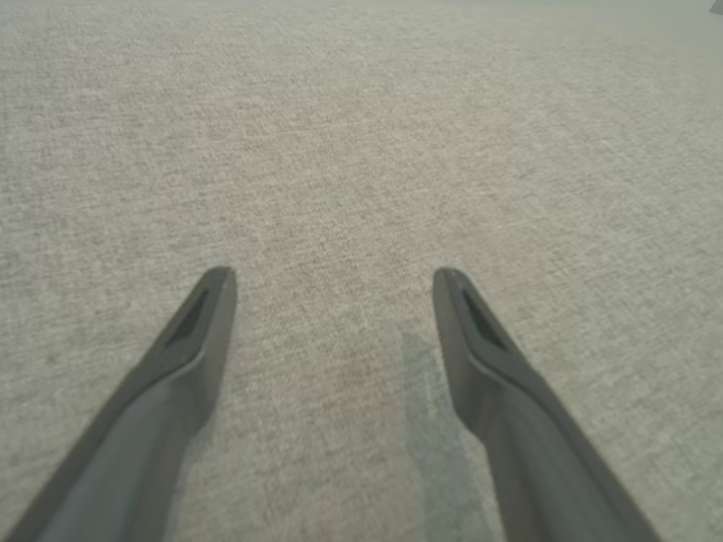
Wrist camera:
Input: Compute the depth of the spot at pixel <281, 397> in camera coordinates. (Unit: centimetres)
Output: About 9.8cm.
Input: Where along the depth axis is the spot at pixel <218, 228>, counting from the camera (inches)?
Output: 4.8in.
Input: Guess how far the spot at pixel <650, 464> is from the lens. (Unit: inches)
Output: 4.3in from the camera.
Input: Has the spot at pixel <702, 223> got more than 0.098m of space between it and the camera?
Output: Yes
